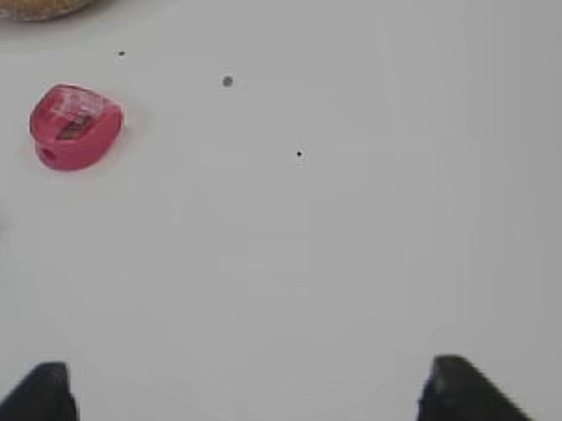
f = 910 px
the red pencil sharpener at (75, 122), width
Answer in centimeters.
3.8 cm
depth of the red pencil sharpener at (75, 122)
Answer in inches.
16.5 in
